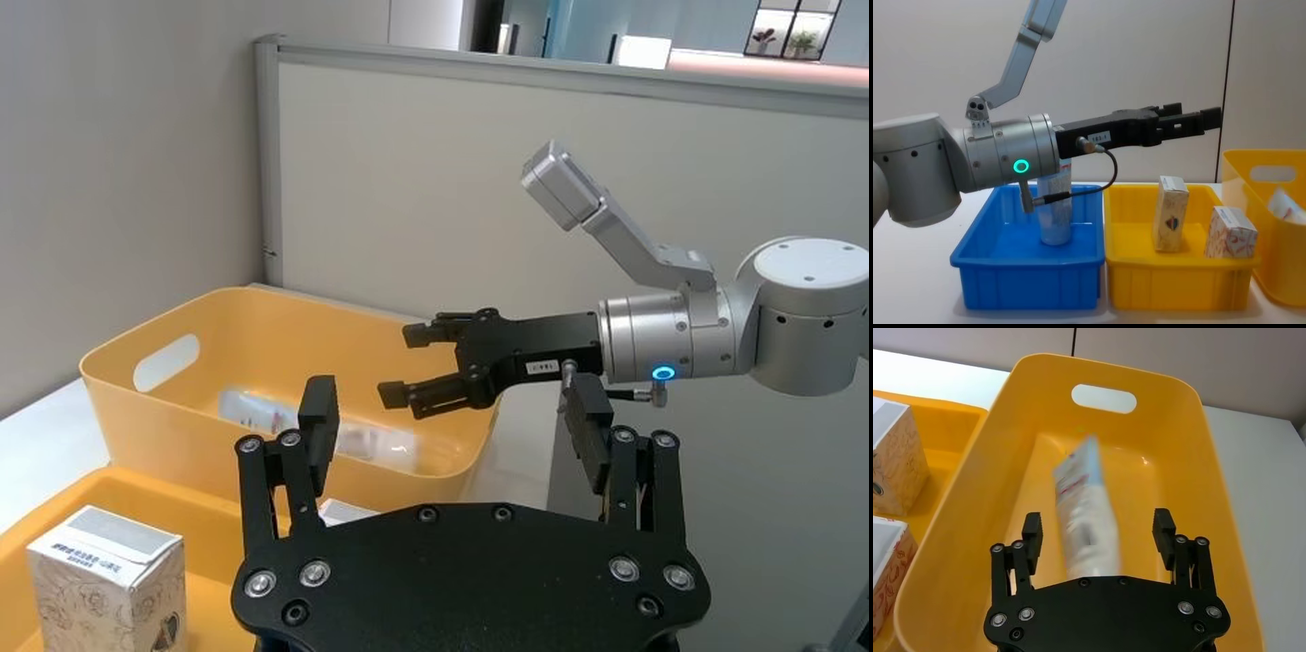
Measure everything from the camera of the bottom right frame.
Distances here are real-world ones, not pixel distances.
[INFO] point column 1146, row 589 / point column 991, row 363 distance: 44.8 centimeters
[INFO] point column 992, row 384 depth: 42.6 centimeters
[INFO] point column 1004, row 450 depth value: 27.2 centimeters
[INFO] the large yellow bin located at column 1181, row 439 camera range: 31.5 centimeters
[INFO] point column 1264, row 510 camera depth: 35.9 centimeters
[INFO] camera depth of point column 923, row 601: 15.2 centimeters
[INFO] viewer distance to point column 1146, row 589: 11.4 centimeters
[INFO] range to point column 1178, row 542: 15.2 centimeters
